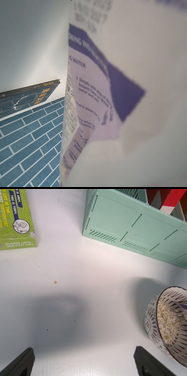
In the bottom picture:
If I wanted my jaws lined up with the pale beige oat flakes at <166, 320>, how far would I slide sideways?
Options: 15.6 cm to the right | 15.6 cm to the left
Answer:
15.6 cm to the right
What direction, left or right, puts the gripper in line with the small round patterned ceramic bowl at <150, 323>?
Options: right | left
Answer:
right
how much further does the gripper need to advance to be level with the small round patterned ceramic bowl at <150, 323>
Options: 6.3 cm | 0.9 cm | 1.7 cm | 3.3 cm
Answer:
6.3 cm
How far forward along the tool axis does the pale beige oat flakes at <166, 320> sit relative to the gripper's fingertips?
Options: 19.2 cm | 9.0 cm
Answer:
9.0 cm
